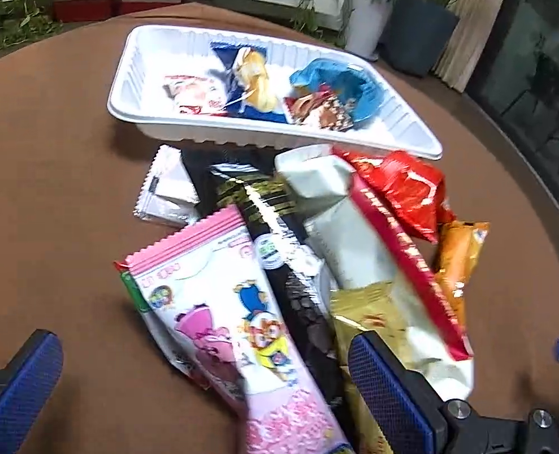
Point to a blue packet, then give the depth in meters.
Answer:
(346, 85), 0.338 meters

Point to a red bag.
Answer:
(402,189)

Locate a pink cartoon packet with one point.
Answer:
(244, 347)

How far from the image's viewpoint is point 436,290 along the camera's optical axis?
172mm

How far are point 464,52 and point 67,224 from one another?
114.77 inches

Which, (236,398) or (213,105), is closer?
(236,398)

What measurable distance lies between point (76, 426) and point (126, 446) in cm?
2.7

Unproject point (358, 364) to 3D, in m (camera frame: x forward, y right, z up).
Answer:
(0.108, 0.028, -0.044)

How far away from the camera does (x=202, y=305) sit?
0.144 metres

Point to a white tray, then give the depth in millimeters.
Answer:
[137,82], 268 millimeters

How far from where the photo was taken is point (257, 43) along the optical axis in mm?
363

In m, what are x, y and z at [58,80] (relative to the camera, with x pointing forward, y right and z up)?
(0.301, -0.229, 0.164)

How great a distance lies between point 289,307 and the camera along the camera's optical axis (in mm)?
160

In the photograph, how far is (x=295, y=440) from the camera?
13.4 cm

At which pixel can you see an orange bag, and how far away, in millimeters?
[462, 257], 237 millimeters

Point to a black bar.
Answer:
[272,234]

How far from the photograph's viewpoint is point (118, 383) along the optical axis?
0.151 meters

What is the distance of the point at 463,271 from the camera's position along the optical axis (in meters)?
0.233

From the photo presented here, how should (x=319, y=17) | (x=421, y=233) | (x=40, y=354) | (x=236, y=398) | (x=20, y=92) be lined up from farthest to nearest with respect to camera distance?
(x=319, y=17) > (x=20, y=92) > (x=421, y=233) > (x=236, y=398) > (x=40, y=354)

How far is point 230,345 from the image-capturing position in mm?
142

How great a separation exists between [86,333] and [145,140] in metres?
0.168

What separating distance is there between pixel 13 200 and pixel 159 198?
11.2 centimetres

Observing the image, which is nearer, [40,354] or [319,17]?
[40,354]
